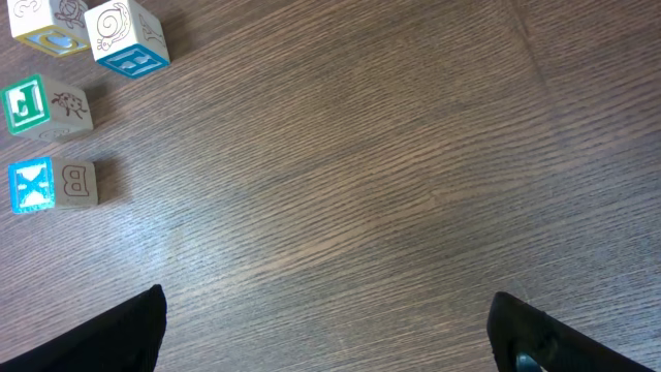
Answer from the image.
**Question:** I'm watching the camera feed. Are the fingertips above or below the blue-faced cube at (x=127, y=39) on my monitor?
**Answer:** Below

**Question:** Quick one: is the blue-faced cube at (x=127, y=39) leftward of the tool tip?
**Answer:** Yes

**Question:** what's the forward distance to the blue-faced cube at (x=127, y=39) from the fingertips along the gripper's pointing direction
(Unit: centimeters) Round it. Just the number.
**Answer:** 13

